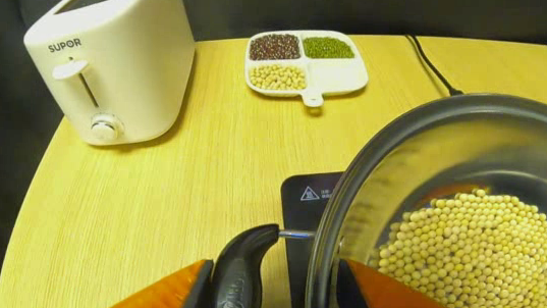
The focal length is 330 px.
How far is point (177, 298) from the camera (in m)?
0.11
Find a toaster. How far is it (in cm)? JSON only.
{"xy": [117, 56], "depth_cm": 23.1}
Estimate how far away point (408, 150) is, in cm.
16.9
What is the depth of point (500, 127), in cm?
17.1
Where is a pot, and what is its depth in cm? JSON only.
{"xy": [490, 254], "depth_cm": 16.7}
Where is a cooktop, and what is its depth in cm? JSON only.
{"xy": [307, 196], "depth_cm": 23.6}
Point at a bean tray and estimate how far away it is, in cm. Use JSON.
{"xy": [305, 61], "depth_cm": 40.5}
